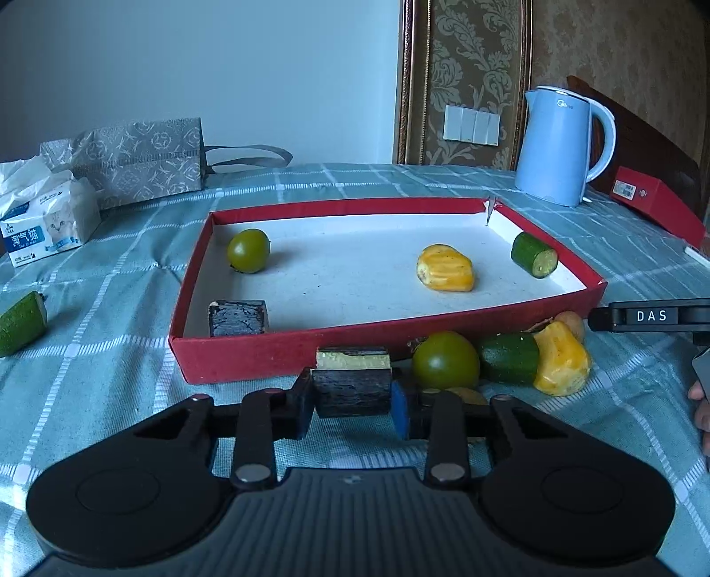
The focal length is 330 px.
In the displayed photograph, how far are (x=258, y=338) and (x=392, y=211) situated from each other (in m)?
0.238

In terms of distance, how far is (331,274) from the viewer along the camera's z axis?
263mm

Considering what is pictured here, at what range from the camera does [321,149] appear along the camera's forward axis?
73.8 centimetres

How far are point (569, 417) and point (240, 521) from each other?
181 mm

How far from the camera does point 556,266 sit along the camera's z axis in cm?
27.6

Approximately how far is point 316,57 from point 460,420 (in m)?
0.789

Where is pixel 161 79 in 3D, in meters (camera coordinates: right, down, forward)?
(-0.429, -0.488, 0.538)

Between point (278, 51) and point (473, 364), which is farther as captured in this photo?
point (278, 51)

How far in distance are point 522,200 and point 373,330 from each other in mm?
493

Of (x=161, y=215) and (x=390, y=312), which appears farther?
(x=161, y=215)

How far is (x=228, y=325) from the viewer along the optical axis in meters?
0.159

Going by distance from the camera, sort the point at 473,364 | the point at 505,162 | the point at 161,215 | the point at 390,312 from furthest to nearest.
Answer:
the point at 505,162 → the point at 161,215 → the point at 390,312 → the point at 473,364

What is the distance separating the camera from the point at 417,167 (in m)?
0.671

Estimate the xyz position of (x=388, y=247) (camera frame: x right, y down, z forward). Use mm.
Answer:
(34, -45, 308)

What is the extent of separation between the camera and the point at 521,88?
70.0cm

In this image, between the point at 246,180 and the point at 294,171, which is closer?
the point at 246,180

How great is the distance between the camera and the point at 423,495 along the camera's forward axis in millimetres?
53

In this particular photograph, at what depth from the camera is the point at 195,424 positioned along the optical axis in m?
0.076

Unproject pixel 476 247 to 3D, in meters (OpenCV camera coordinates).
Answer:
(0.129, -0.050, 0.325)

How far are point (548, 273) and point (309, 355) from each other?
0.244 metres

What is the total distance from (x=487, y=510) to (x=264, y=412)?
0.063 metres

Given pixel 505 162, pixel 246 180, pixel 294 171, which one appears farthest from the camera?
pixel 505 162

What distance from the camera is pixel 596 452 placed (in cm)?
5.5
